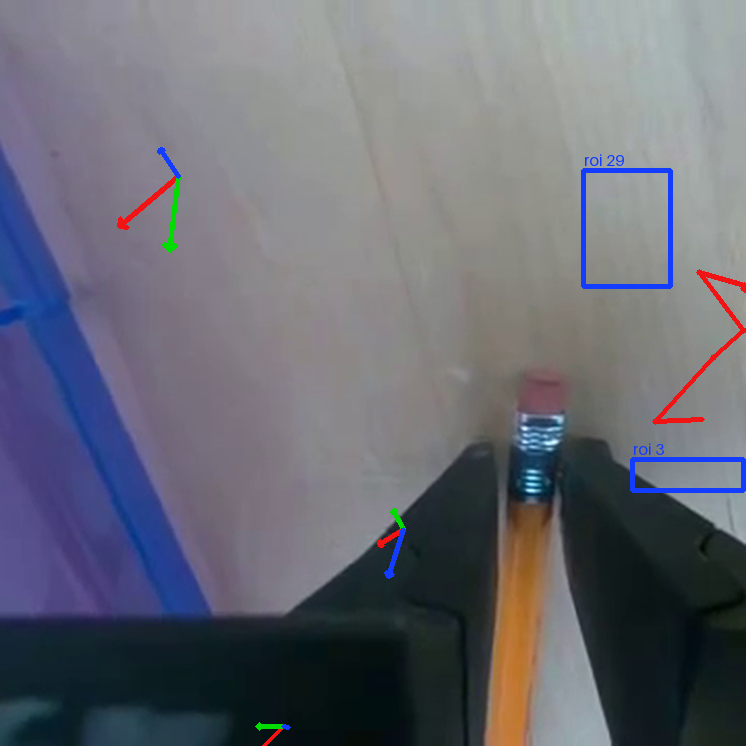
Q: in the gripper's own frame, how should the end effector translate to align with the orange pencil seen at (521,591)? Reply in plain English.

That's 0.0 centimetres left and 1.5 centimetres down.

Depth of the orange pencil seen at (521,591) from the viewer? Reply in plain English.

Depth: 10.8 centimetres.

